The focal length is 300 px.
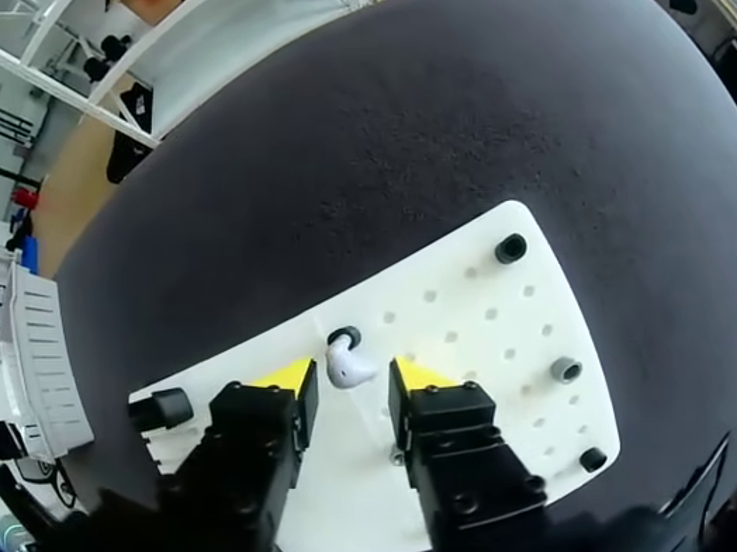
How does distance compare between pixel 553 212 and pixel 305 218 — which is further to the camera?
pixel 305 218

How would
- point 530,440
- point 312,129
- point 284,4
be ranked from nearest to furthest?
point 530,440
point 312,129
point 284,4

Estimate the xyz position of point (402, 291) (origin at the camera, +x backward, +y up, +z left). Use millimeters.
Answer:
(-130, -7, -15)

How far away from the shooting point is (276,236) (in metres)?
0.15

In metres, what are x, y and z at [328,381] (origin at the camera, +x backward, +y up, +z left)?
(-0.134, -0.050, 0.019)

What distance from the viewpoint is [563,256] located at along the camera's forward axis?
12.0 cm

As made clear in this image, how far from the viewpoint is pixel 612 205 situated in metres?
0.11

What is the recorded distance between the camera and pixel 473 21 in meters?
0.14

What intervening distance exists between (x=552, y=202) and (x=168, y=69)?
188.2 centimetres

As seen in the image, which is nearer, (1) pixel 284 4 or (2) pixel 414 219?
(2) pixel 414 219

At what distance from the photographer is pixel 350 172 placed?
0.15 meters

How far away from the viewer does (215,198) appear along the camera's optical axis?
164 mm

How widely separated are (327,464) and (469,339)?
95 mm

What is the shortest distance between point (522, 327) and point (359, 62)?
17.7 centimetres

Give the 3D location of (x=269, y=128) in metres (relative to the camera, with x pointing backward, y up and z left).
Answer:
(-0.161, 0.091, 0.061)

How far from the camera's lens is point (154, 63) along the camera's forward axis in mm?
971

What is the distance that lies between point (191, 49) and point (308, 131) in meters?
1.69

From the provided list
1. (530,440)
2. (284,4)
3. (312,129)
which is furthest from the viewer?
(284,4)

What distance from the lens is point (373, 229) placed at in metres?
0.14

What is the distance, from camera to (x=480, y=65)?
0.445ft

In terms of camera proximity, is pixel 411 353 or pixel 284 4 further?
pixel 284 4

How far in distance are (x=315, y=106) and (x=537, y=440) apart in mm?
218

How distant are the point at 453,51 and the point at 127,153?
5.361 feet
